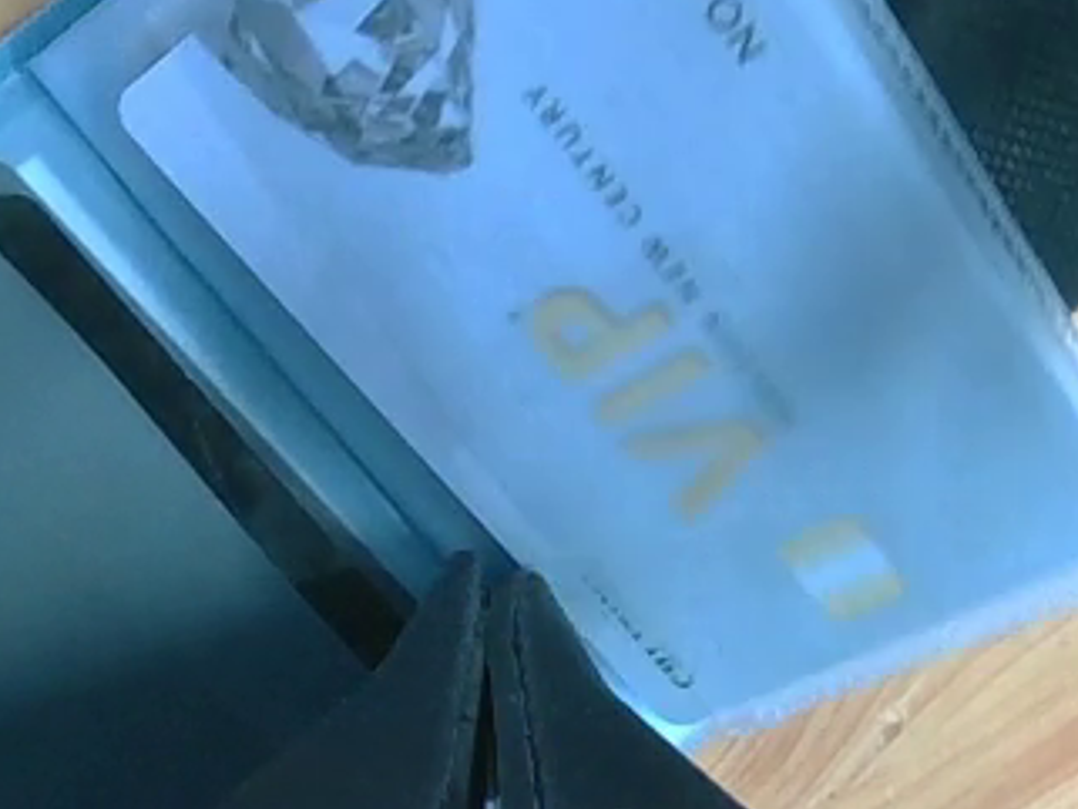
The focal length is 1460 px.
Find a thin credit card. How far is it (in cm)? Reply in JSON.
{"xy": [535, 135], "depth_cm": 11.6}
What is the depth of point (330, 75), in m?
0.120
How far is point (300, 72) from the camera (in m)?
0.122
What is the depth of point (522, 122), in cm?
11.6
